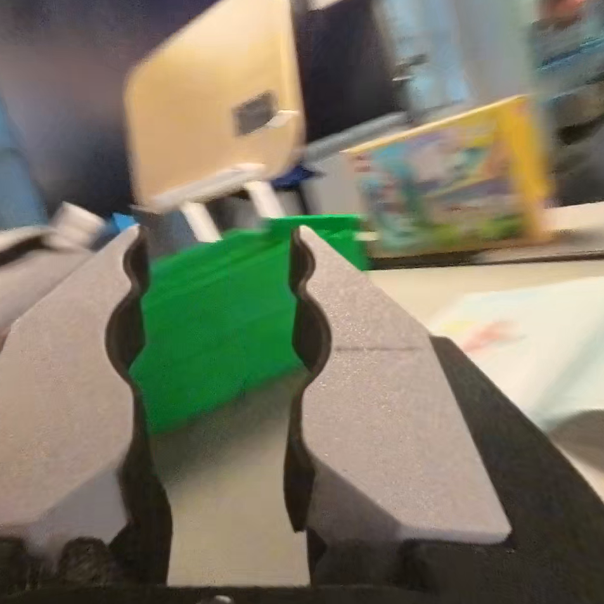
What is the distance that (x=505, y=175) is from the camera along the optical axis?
53.1 cm

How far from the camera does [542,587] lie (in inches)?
2.53

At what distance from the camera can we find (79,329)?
0.090 metres

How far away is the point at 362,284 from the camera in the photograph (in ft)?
0.368

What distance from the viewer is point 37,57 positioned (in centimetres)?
142.0

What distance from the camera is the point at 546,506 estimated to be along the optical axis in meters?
0.073

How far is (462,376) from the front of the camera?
91mm
